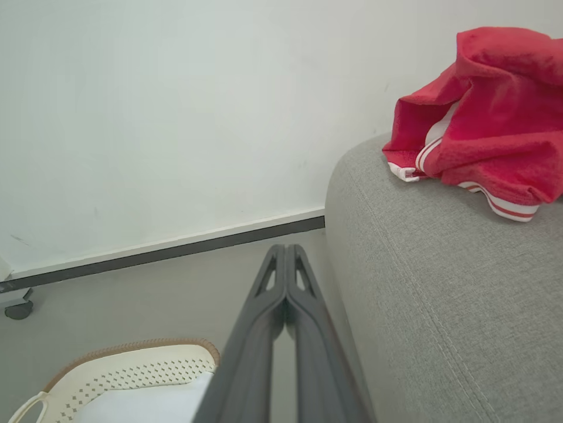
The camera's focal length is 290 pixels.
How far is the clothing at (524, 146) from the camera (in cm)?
22.5
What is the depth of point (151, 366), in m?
0.483
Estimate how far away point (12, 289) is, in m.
0.863
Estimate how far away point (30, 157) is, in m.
0.662
